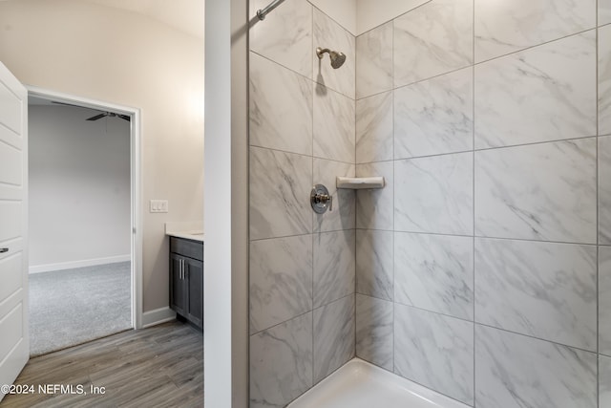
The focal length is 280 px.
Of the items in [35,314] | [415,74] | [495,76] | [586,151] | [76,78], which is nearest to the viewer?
[586,151]

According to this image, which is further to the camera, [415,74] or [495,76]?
[415,74]

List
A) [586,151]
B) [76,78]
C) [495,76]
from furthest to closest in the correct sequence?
[76,78] > [495,76] > [586,151]

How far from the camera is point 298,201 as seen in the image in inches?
53.5

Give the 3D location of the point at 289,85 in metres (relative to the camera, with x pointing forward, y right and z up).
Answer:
(1.32, -0.07, 0.56)

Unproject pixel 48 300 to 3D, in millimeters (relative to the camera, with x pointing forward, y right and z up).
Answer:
(3209, -2963, -1110)

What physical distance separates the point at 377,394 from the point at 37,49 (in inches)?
130

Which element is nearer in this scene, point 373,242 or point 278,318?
point 278,318

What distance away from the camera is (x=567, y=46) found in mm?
1066

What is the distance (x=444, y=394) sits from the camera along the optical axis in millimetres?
1366

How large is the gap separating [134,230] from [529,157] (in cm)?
293

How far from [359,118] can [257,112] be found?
74 cm

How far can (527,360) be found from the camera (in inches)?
45.2

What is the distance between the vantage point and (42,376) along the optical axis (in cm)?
184

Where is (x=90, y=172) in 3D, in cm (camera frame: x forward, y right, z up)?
(516, -399, 58)

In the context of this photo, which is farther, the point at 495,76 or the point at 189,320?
the point at 189,320

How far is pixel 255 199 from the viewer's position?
1.18 m

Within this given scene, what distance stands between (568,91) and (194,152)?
9.52 ft

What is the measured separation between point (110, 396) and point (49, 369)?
65cm

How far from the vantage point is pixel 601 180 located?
3.28ft

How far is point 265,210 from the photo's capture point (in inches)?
48.0

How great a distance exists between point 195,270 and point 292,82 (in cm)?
181

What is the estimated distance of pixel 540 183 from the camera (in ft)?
3.66
